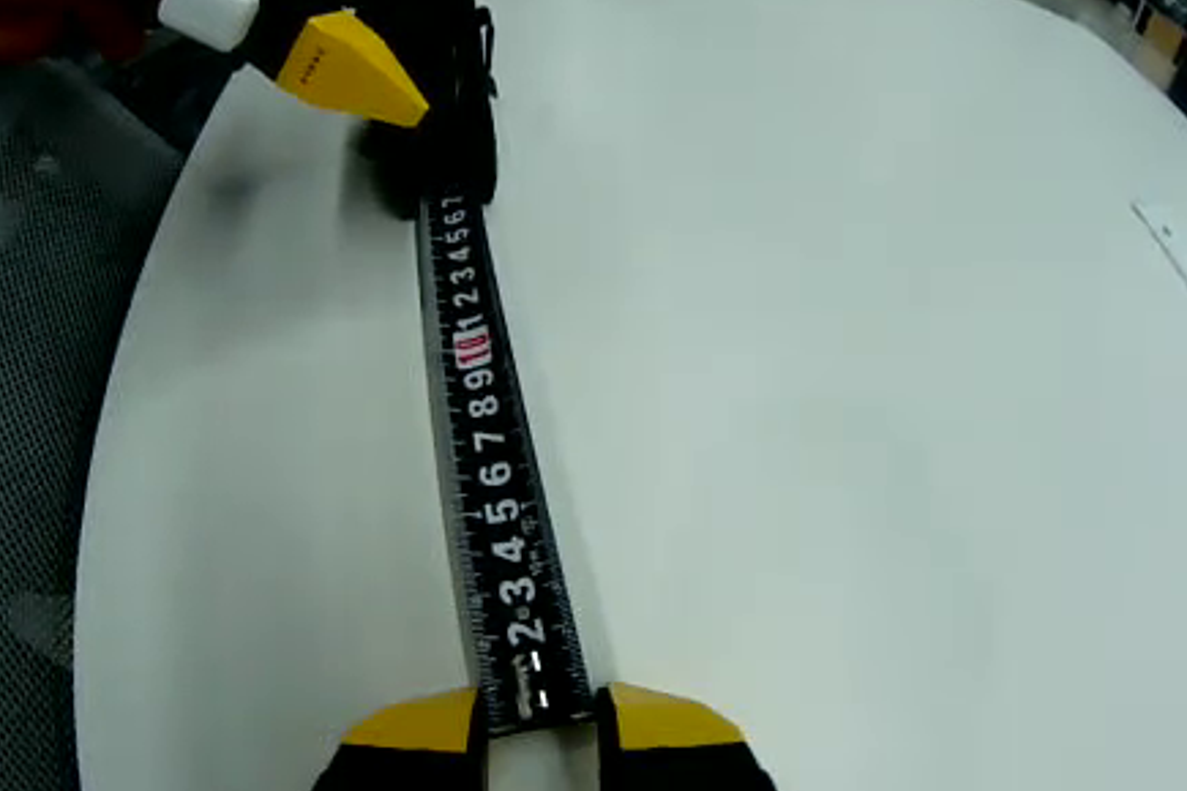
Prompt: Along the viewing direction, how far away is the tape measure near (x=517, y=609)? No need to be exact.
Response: 5 in

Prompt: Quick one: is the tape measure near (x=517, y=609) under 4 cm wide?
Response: yes

